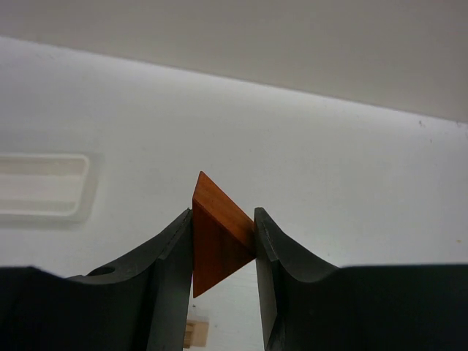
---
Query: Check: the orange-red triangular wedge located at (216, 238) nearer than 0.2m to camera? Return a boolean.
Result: True
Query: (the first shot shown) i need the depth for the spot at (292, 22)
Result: Its depth is about 0.461m.
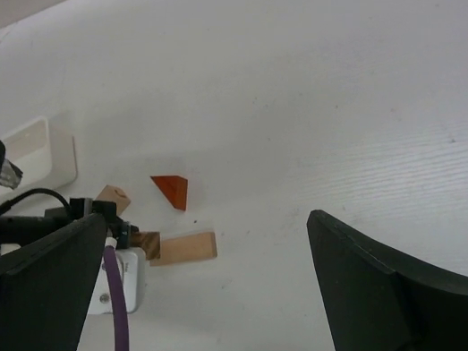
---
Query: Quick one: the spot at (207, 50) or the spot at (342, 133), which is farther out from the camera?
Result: The spot at (207, 50), by depth.
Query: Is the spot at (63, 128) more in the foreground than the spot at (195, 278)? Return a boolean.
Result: False
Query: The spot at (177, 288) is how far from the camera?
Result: Maybe 0.441m.
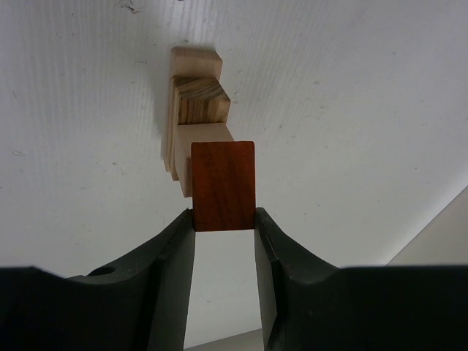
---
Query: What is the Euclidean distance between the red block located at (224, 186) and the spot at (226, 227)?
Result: Straight line: 0.019m.
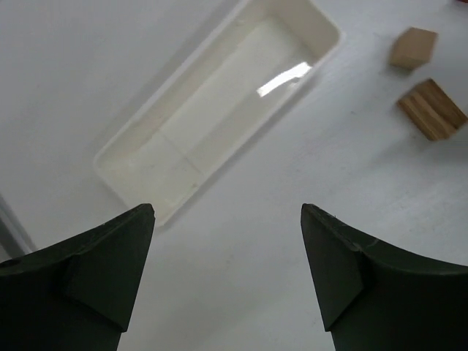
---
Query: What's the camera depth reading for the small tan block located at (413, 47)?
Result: About 0.287m from the camera.
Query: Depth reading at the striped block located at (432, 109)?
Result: Close to 0.290m.
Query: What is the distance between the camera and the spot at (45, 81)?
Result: It's roughly 0.349m from the lens.
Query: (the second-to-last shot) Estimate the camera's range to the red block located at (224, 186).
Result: 0.134m, roughly.
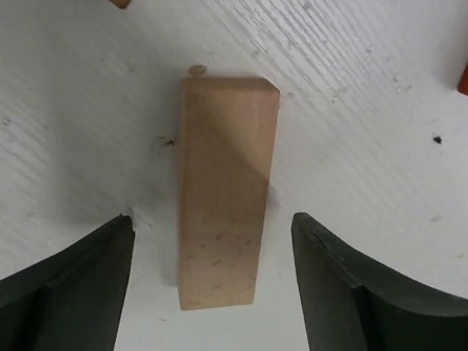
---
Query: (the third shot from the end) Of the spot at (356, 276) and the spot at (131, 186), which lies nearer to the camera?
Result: The spot at (356, 276) is closer.
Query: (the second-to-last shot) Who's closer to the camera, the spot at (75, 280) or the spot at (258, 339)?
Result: The spot at (75, 280), by the look of it.
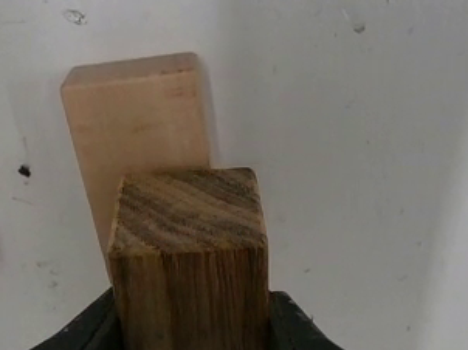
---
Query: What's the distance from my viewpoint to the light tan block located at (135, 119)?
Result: It's 0.133m away.
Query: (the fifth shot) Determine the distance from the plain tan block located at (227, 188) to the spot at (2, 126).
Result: Estimated: 0.073m.
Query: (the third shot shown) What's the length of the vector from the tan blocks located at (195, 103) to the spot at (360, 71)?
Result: Around 0.152m, point to point.
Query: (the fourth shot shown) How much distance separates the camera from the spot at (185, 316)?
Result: Its depth is about 0.360m.
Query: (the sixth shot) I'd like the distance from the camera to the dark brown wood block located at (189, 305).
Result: 0.112m from the camera.
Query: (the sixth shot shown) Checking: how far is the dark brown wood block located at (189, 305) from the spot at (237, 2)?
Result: The distance is about 0.068m.
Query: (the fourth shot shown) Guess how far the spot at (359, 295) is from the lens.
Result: It's 0.079m away.
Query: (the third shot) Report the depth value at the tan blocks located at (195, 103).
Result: Around 0.159m.
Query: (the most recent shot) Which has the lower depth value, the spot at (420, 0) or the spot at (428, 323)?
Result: Should be the spot at (420, 0).
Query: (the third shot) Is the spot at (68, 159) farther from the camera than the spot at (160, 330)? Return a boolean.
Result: True
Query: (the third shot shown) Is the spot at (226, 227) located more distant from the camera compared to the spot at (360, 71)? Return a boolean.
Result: False
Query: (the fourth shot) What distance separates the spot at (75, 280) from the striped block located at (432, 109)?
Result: About 0.339m.
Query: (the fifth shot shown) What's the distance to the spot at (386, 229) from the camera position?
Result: I'd say 0.184m.
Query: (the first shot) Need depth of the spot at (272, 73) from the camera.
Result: Looks like 0.565m.
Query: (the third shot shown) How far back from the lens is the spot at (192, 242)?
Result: 0.132m from the camera.
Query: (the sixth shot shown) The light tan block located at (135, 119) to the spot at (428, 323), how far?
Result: It's about 0.109m.
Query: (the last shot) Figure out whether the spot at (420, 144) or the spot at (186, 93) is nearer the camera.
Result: That's the spot at (186, 93).
